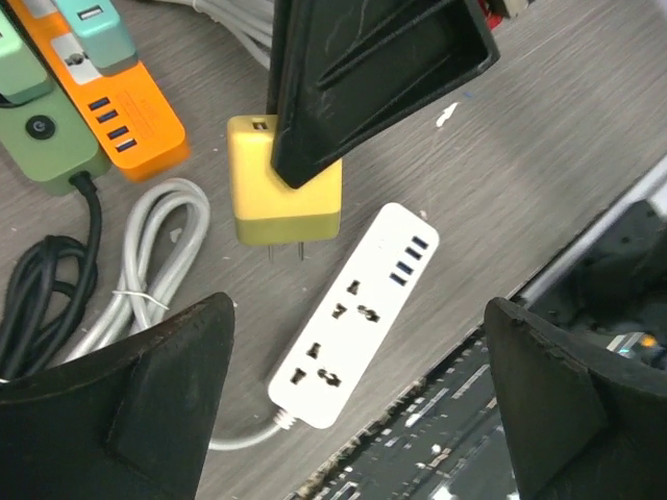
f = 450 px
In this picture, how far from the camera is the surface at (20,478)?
About 63 millimeters.

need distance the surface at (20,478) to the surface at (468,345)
I'd say 322 millimeters.

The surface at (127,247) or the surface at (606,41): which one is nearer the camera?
Closer: the surface at (127,247)

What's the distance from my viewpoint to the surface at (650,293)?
The surface at (650,293) sits about 264 millimeters away.

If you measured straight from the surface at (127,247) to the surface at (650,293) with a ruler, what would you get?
Looks like 323 millimeters.

